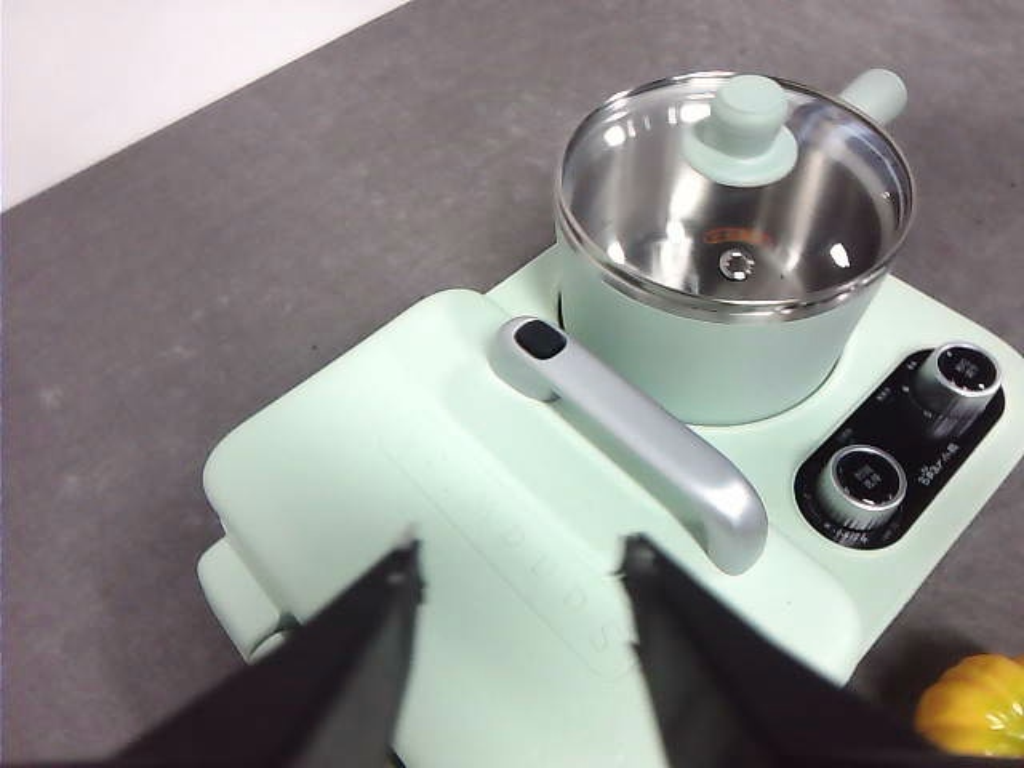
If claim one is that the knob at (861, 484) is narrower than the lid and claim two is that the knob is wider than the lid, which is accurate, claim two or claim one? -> claim one
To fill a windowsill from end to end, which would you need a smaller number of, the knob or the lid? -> the lid
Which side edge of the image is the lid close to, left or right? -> right
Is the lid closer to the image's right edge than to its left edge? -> yes
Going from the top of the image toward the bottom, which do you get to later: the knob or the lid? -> the knob
